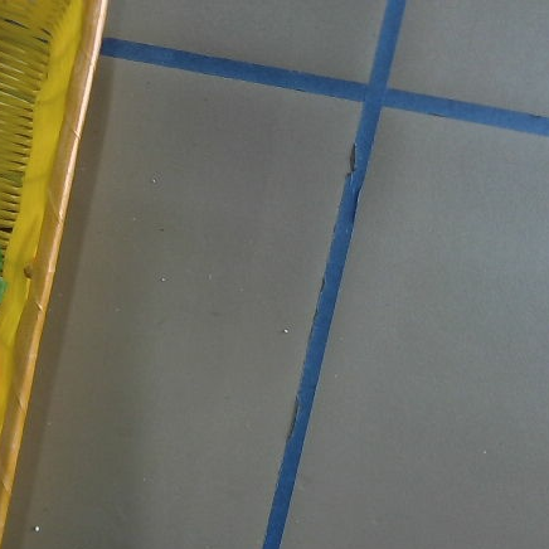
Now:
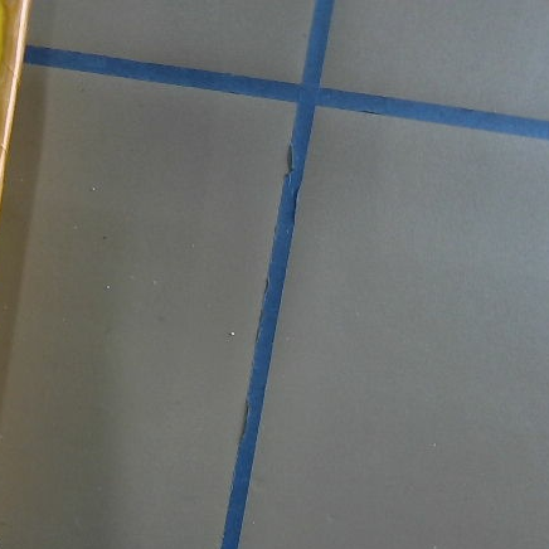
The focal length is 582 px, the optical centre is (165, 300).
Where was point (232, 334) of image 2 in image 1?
[285, 331]
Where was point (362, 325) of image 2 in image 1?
[417, 329]
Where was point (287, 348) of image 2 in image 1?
[340, 348]
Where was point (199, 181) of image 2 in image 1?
[260, 178]
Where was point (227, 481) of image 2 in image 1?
[273, 479]
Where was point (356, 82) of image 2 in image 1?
[424, 84]
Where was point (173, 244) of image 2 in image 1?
[230, 240]
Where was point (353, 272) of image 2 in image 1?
[411, 275]
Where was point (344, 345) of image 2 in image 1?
[398, 348]
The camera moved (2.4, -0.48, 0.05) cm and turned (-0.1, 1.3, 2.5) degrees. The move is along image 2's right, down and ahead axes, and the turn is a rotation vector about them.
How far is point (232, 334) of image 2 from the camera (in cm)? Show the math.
Same point in image 1: (285, 331)
Lens distortion: small
Without the rotation = (285, 331) rotated by (0.1, -1.3, -2.5) degrees = (272, 325)
Shift in x = 272 - 232 = 40 px
Pixels from centre = 272 - 165 = 107 px
Depth = (focal length × move right - pixels from centre × move ahead) / shift = (582 × 2.4 - 107 × 0.05) / 40 = (1396.8 - 5.35) / 40 = 1391.45 / 40 = 34.8 cm
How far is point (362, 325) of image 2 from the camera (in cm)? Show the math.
Same point in image 1: (417, 329)
Lens distortion: small
Without the rotation = (417, 329) rotated by (0.1, -1.3, -2.5) degrees = (402, 317)
Shift in x = 402 - 362 = 40 px
Pixels from centre = 402 - 165 = 237 px
Depth = (focal length × move right - pixels from centre × move ahead) / shift = (582 × 2.4 - 237 × 0.05) / 40 = (1396.8 - 11.85) / 40 = 1384.95 / 40 = 34.6 cm
